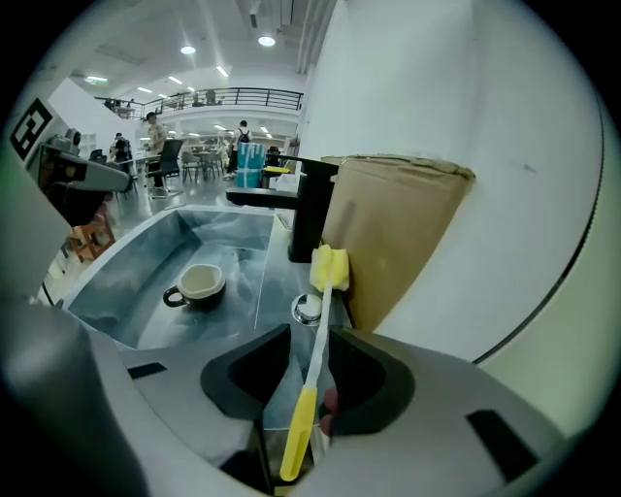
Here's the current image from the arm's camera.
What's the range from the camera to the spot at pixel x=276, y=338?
roughly 8.2 centimetres
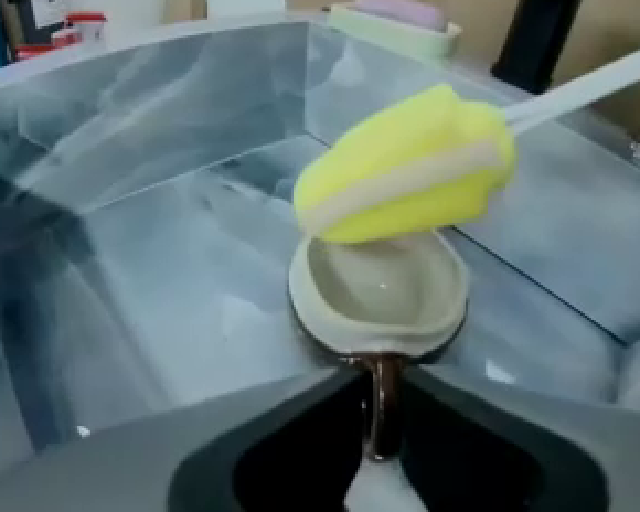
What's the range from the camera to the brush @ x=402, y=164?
roughly 12.1 centimetres
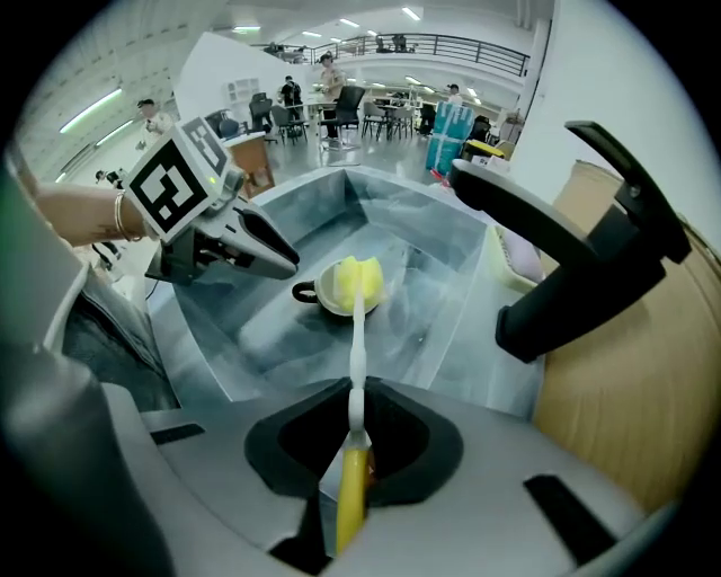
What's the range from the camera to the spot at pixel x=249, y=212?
roughly 16.6 centimetres
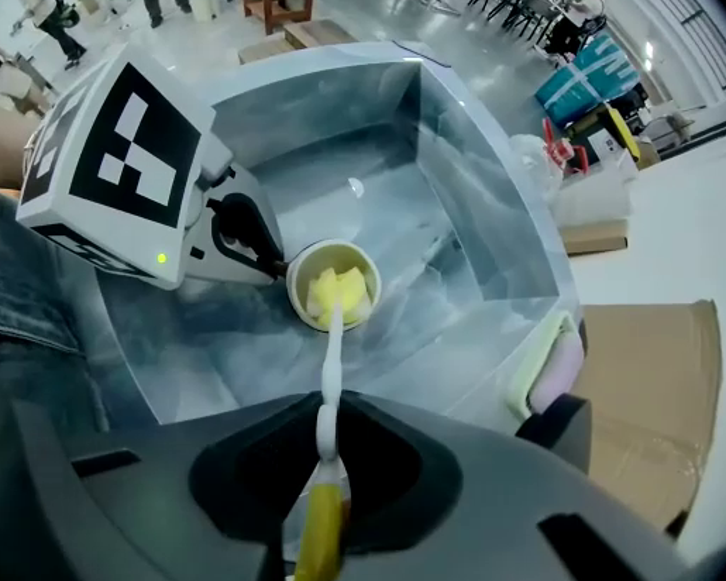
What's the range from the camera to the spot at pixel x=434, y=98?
roughly 21.3 centimetres
